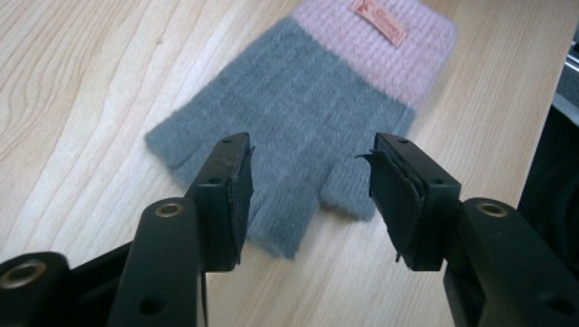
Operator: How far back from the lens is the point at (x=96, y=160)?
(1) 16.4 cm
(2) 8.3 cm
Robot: (1) 16.4 cm
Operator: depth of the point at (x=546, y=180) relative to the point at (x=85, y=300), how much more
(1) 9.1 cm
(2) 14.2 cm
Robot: (2) 14.2 cm
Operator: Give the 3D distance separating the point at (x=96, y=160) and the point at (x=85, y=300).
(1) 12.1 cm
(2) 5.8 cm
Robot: (1) 12.1 cm
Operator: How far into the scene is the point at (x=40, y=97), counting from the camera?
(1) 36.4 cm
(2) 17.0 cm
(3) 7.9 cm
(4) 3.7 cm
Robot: (2) 17.0 cm
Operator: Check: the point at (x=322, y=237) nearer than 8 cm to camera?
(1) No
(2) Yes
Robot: (1) No
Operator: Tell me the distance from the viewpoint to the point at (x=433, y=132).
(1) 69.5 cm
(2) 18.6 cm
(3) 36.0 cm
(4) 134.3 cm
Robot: (2) 18.6 cm
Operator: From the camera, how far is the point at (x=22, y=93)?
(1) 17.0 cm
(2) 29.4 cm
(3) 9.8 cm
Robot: (1) 17.0 cm
